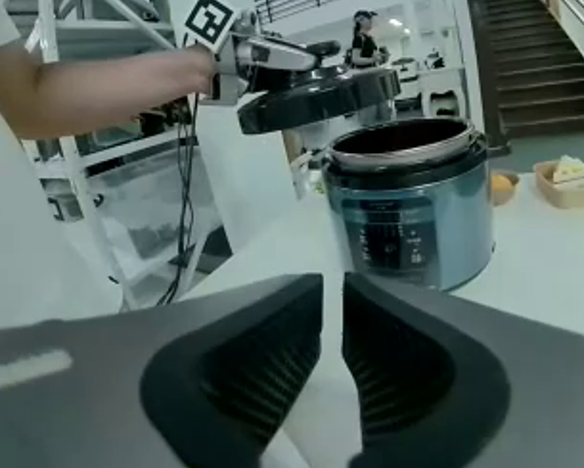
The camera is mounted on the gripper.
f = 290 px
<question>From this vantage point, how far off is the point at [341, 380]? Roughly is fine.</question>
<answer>Roughly 0.34 meters.</answer>
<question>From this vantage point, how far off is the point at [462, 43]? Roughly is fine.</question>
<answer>Roughly 1.94 meters.</answer>
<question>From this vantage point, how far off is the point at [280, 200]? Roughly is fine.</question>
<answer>Roughly 1.20 meters.</answer>
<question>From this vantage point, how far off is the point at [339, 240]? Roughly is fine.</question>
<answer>Roughly 0.41 meters.</answer>
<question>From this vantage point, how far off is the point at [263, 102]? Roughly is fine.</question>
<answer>Roughly 0.31 meters.</answer>
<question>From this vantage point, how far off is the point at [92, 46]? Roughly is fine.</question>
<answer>Roughly 0.90 meters.</answer>
